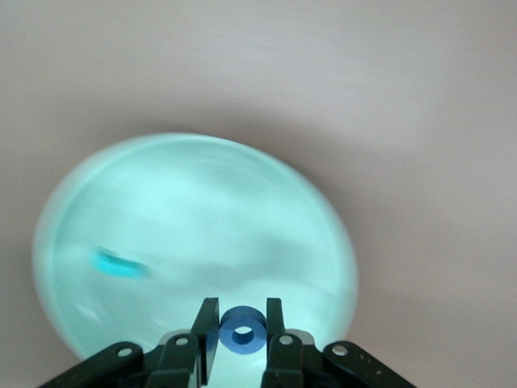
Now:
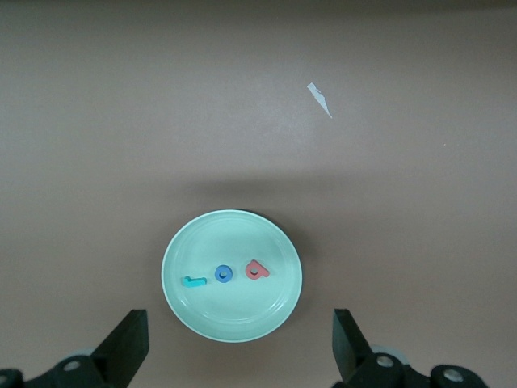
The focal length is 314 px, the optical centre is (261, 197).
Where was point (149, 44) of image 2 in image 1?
out of view
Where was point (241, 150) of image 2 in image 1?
[314, 21]
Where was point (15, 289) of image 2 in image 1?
out of view
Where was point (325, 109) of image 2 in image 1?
out of view
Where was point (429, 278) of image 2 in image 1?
out of view
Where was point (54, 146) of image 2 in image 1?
out of view
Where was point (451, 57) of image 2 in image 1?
out of view
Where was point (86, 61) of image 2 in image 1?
out of view
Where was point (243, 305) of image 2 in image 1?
hidden
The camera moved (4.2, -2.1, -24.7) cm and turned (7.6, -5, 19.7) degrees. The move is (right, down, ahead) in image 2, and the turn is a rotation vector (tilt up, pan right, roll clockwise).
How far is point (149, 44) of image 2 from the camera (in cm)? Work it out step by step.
In image 1: out of view, so can't triangulate
Depth by eye ~ 42.0 cm
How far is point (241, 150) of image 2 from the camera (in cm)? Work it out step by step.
In image 1: (314, 21)
Lens distortion: small
Without the rotation = (314, 21) rotated by (-7.6, 5, -19.7) degrees = (285, 59)
Shift in y = 59 - 150 = -91 px
Pixels from centre = 59 - 197 = -138 px
Depth = (focal length * move down - pixels from centre * move ahead) / shift = (314 * (-2.1) - (-138) * (-24.7)) / (-91) = (-659.4 - 3408.6) / (-91) = -4068 / (-91) = 44.7 cm
